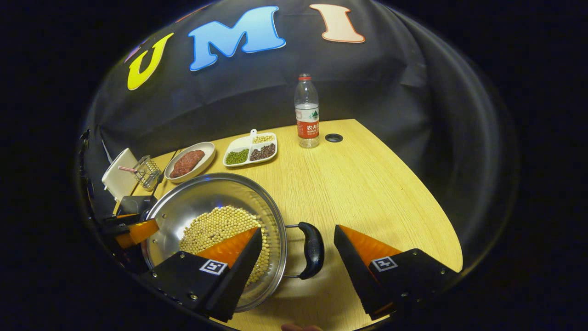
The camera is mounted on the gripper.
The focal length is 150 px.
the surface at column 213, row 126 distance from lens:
0.478 meters
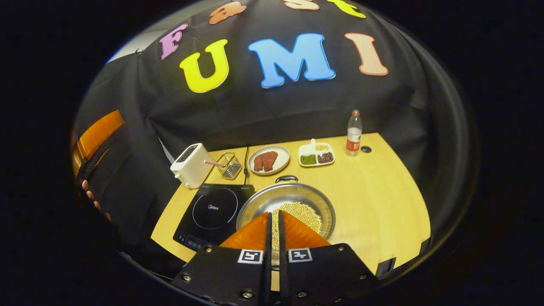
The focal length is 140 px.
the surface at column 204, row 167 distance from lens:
0.614 meters
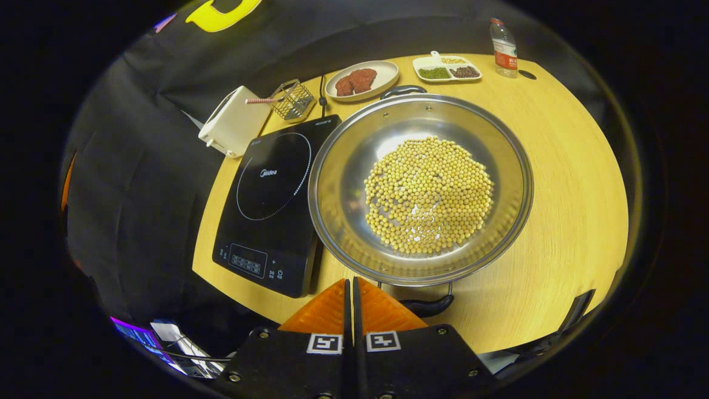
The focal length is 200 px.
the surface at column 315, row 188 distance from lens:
0.244 meters
